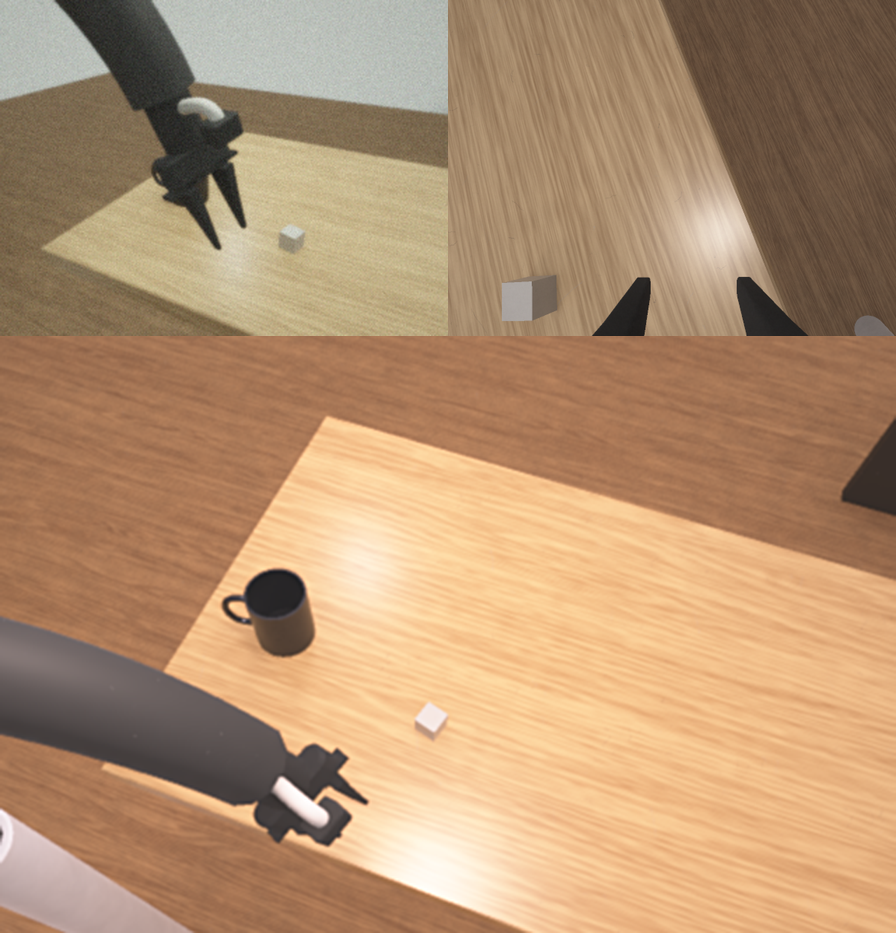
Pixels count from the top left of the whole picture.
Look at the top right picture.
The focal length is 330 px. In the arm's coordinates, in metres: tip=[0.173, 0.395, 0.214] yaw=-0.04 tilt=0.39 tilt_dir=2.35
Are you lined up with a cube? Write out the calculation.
Cube: at (529, 298)
Where the gripper would land: (732, 254)
Offset right in the image ≈ -0.158 m
Offset up in the image ≈ -0.034 m
Image right, in the arm's axes = (cos(yaw), sin(yaw)) = (cos(-0.04), sin(-0.04)) = (0.999, -0.040)
Image up, in the arm's axes = (-sin(yaw), cos(yaw)) = (0.040, 0.999)
Move = offset right × image right + offset up × image up = -0.158 × (0.999, -0.040) + (-0.034) × (0.040, 0.999) = (-0.159, -0.028) m
New position = tip + move = (0.173, 0.395) + (-0.159, -0.028) = (0.014, 0.367) m
Length of the move = √((-0.159)² + (-0.028)²) = 0.161 m
Lined up (within 0.02 m)? 0.161 ≥ 0.02, so no
